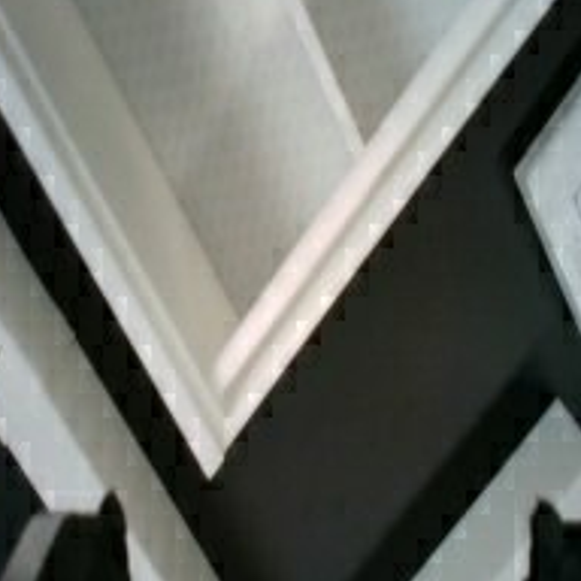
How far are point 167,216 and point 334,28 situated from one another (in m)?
0.08

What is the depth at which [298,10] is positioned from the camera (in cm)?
14.9

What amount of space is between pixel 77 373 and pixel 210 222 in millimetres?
63

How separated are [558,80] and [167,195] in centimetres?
16.0

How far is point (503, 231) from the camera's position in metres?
0.20

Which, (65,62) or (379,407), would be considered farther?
(379,407)

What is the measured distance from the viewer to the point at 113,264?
143 mm

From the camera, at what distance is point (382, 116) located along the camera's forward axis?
193 mm

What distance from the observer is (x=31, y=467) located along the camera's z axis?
18.1 centimetres

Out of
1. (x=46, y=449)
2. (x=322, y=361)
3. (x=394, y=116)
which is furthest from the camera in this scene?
(x=322, y=361)

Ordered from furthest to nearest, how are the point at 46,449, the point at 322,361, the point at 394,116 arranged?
the point at 322,361, the point at 46,449, the point at 394,116

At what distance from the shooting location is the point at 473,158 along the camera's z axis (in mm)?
197

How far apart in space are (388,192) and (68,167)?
94mm

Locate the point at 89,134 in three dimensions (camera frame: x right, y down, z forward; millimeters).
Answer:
(-64, -28, 153)

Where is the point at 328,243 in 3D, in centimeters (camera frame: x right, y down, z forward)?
(1.2, -0.8, 15.1)

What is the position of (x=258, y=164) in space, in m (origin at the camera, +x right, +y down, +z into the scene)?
(-0.013, -0.029, 0.196)

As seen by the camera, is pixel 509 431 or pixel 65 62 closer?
pixel 65 62

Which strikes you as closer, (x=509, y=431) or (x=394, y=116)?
(x=394, y=116)

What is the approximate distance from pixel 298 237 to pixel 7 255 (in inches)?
4.45

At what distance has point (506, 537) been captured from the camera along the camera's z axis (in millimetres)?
200

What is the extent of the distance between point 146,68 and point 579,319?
187 mm

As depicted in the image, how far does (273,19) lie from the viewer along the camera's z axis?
0.19 meters

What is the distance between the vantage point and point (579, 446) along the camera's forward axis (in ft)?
0.63
